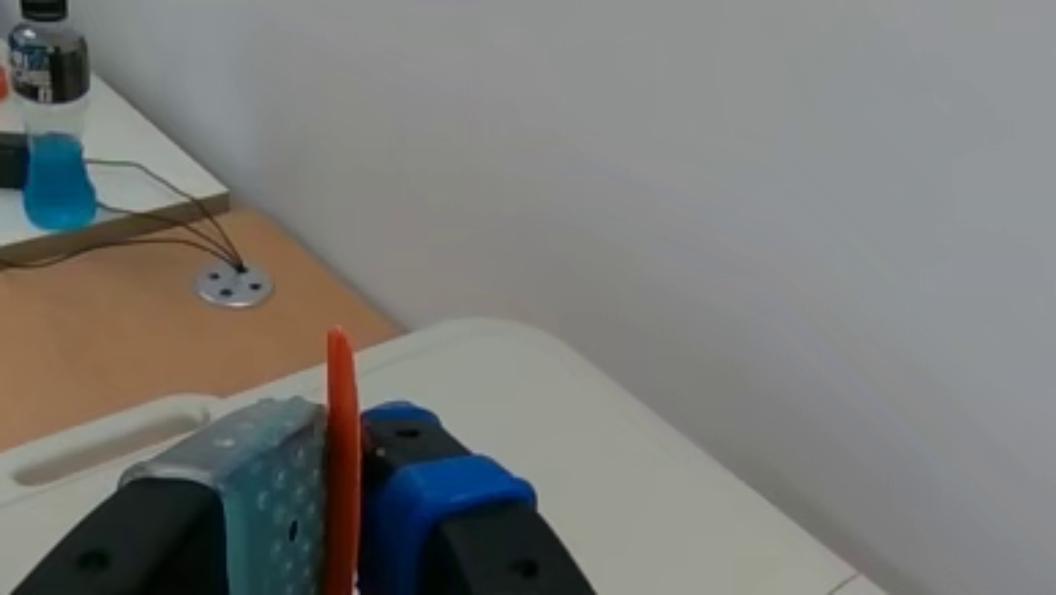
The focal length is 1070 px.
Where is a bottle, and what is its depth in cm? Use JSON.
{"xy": [50, 50], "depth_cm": 94.1}
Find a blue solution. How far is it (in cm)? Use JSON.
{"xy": [55, 195], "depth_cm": 104.9}
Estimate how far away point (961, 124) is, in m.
0.570
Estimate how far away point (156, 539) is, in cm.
9.2
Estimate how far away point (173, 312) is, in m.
0.995
